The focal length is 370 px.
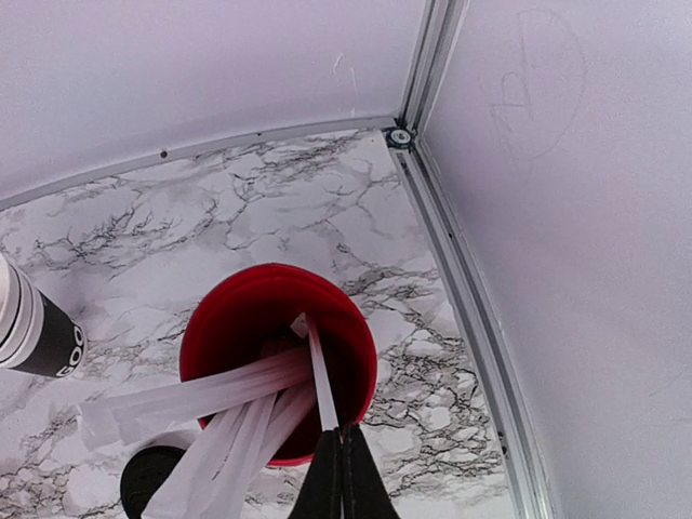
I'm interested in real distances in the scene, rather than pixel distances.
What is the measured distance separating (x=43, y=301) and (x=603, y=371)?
47.2 cm

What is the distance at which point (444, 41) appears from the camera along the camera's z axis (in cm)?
37.4

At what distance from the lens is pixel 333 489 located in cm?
6.6

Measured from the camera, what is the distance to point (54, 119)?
0.343 m

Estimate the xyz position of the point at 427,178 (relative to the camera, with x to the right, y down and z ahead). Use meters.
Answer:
(0.121, -0.103, 0.483)

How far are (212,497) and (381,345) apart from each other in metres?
0.242

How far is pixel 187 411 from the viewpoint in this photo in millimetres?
151

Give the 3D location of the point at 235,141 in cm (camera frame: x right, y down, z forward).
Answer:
(-12.9, -14.6, 44.6)

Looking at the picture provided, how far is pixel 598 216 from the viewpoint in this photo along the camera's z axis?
0.780ft

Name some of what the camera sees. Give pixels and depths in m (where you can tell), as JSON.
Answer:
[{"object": "white stick", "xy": [318, 373]}, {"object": "red cup", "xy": [233, 324], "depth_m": 0.228}]

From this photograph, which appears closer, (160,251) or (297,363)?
(297,363)

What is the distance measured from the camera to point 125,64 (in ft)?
1.061

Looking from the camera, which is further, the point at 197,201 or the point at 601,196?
the point at 197,201

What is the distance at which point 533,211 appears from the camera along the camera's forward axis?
31.8 centimetres

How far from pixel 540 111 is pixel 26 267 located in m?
0.580

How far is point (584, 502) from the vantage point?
0.851 feet

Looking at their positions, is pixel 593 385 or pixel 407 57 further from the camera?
pixel 407 57

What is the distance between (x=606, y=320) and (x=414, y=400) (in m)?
0.182
